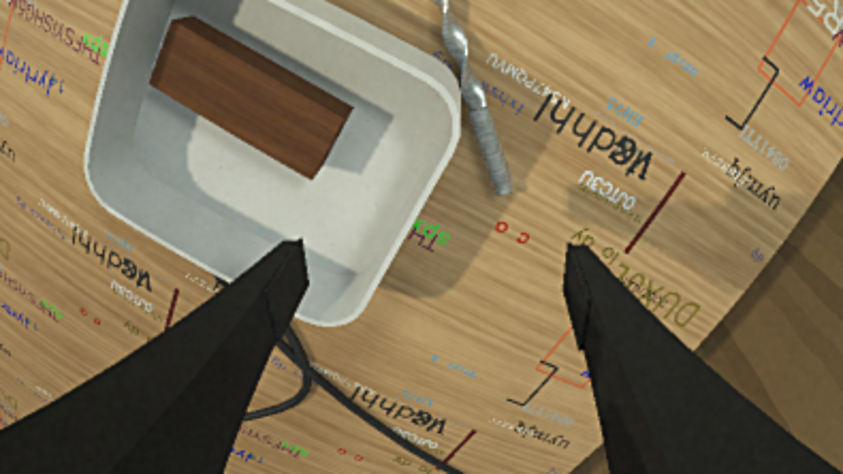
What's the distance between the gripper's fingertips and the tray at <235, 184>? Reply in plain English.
About 13.2 cm straight-line.
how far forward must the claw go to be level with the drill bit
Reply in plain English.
I'd say 8.6 cm.
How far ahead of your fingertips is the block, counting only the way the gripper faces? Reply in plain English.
7.0 cm in the pointing direction.
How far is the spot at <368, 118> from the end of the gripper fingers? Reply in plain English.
The spot at <368, 118> is 9.6 cm away.
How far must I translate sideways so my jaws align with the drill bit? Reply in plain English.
Approximately 1.1 cm right.
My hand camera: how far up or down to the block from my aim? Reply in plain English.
3.2 cm up in the wrist view.
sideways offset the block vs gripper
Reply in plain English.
From here, 7.7 cm left.
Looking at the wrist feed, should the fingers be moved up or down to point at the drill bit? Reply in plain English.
Looks like up.
